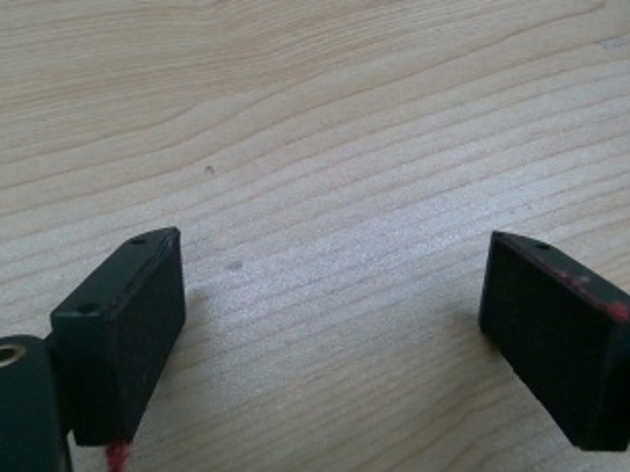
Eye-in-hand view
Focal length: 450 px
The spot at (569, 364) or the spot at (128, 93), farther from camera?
spot at (128, 93)
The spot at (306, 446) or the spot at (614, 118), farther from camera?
spot at (614, 118)
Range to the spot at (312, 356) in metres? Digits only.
0.105
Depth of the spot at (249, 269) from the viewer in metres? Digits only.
0.114
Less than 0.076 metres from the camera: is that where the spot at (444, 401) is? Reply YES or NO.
NO.
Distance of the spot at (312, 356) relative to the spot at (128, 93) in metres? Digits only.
0.101
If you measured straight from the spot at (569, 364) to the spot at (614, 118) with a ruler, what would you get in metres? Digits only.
0.109
